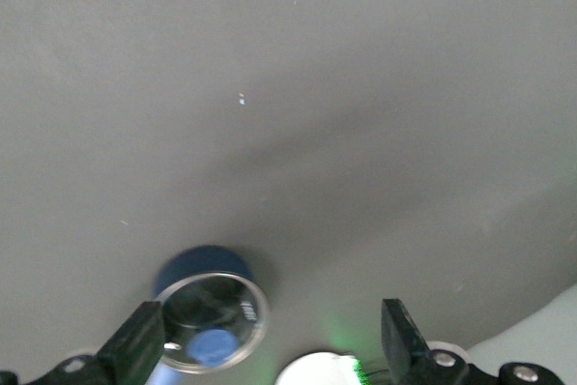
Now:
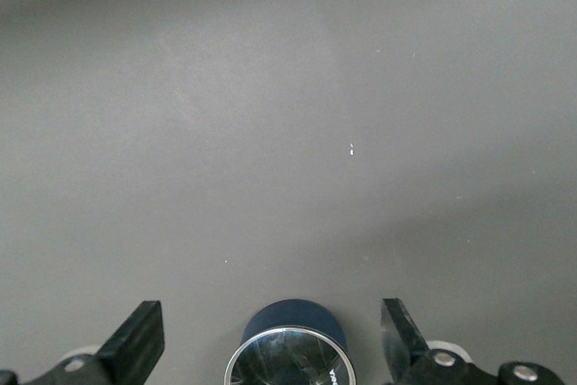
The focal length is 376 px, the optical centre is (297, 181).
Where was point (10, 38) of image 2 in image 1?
out of view
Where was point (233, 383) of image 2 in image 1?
hidden
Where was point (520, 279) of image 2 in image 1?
[388, 199]
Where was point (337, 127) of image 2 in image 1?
[226, 77]
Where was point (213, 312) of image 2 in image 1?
[117, 272]
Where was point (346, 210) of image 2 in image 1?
[241, 157]
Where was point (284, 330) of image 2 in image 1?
[196, 277]
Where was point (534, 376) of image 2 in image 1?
on the gripper
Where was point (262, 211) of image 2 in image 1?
[157, 167]
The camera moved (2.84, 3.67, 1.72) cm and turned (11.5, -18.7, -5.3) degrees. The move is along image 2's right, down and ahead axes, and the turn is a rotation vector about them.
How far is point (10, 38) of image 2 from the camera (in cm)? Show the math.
Same point in image 1: out of view, so can't triangulate
Depth ~ 50.3 cm
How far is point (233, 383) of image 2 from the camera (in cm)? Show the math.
Same point in image 1: hidden, so can't triangulate
Depth ~ 48.9 cm
